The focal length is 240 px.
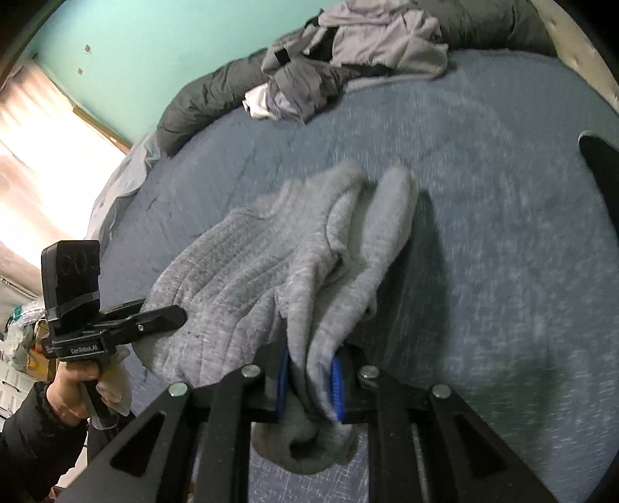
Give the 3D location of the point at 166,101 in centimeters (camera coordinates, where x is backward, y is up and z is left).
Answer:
(-114.7, 113.6, 100.6)

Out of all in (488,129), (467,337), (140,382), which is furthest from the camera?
(140,382)

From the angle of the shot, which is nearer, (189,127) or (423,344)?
(423,344)

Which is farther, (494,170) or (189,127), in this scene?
(189,127)

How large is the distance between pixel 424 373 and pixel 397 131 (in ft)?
1.23

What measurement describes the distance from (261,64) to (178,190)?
54.5 cm

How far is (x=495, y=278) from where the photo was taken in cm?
18.3

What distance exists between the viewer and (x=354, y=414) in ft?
0.21

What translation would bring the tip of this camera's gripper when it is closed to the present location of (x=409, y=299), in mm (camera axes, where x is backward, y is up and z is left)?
(-94, -1, -101)

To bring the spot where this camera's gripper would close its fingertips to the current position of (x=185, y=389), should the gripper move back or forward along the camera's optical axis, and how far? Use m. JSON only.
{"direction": "back", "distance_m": 0.063}

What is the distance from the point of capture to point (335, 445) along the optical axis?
0.08 meters

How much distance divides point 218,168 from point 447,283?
2.088 feet

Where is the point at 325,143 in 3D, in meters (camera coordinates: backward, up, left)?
(-0.423, 0.233, -0.033)

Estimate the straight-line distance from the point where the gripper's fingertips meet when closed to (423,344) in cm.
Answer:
13.2

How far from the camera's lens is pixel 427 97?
357 mm

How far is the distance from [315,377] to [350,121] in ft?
1.59

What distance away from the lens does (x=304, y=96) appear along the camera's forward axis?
18.51 inches

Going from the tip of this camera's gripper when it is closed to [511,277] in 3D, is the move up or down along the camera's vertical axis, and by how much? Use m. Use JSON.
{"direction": "up", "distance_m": 0.021}

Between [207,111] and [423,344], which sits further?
[207,111]

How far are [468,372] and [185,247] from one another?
0.56 m

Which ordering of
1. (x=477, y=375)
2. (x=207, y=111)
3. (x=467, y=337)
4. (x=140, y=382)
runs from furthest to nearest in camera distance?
(x=207, y=111) > (x=140, y=382) > (x=467, y=337) > (x=477, y=375)

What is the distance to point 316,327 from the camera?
4.23 inches

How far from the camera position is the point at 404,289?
230 millimetres

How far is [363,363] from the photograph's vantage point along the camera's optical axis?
0.290 ft

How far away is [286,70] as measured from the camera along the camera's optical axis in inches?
18.23

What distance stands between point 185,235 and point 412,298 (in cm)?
50.6

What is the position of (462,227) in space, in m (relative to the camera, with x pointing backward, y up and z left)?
(-0.225, 0.040, -0.175)
